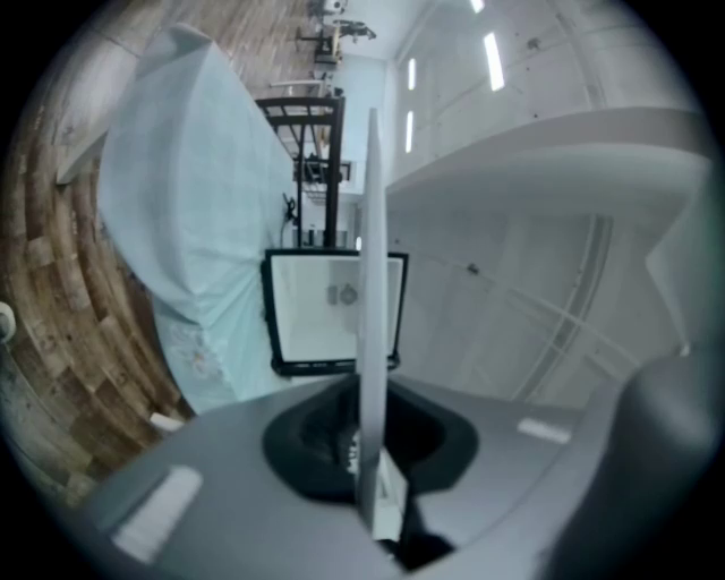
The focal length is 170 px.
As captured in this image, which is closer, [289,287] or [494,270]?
[289,287]

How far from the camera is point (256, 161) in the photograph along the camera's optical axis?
0.355 m

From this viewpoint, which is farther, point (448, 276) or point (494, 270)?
point (448, 276)

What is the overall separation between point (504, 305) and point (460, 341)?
1.153m

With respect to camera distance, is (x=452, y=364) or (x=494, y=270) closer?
(x=494, y=270)

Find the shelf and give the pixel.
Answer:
[373,284]

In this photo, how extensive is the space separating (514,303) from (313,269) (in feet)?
8.589

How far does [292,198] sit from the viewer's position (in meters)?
0.708

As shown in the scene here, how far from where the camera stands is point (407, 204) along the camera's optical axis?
311.6 centimetres

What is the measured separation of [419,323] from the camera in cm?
407.8

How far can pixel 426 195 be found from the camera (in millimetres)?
2423

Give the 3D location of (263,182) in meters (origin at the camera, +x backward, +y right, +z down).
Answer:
(-0.428, -0.308, -0.329)

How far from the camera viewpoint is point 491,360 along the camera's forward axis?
7.516 ft

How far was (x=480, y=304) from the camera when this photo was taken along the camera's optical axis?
2470 mm

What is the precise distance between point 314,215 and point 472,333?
547.3 centimetres

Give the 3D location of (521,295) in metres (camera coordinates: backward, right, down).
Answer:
(-1.796, 2.103, 0.067)

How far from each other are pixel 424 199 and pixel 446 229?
727mm

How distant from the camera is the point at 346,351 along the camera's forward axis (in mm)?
619
